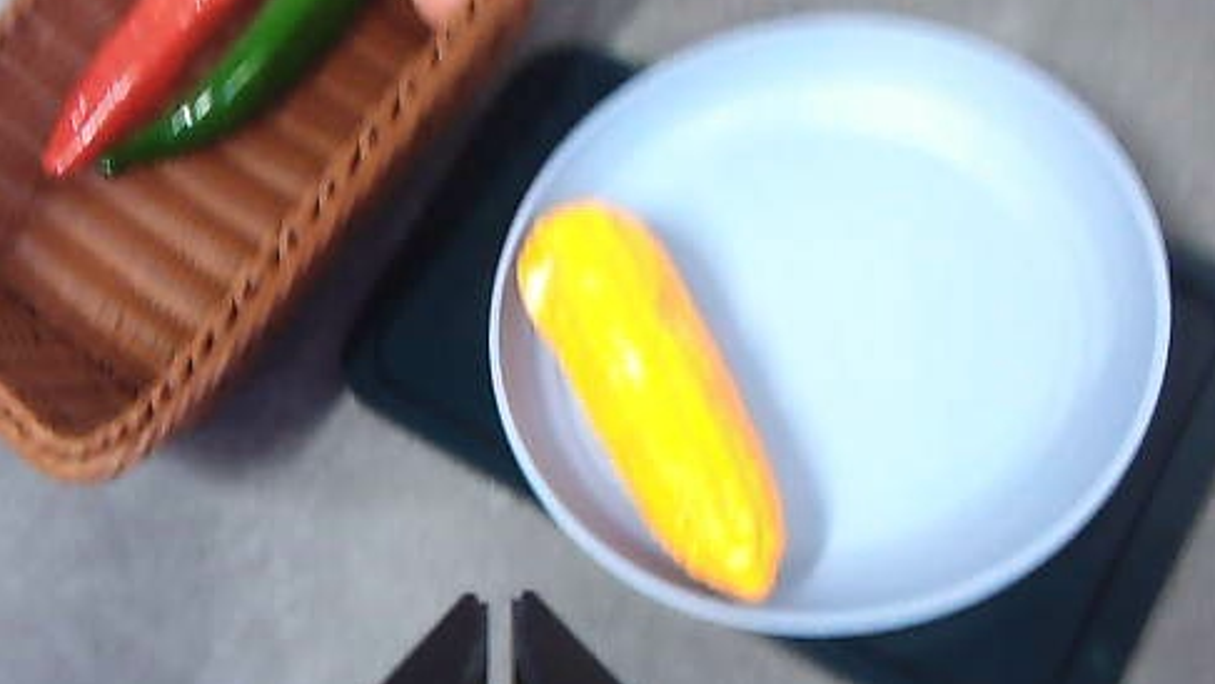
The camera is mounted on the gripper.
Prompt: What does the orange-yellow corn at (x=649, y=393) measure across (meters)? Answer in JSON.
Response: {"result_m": 0.046}

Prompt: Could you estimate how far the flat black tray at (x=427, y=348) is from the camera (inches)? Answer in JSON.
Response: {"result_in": 16.0}

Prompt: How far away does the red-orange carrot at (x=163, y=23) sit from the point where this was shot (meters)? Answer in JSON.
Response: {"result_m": 0.454}

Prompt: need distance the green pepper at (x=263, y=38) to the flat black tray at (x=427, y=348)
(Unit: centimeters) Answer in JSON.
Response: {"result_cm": 13.9}

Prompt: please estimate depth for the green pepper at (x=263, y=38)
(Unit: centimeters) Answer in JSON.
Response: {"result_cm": 43.5}

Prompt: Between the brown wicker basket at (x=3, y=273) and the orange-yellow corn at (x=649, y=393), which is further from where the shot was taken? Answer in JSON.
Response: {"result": "brown wicker basket"}

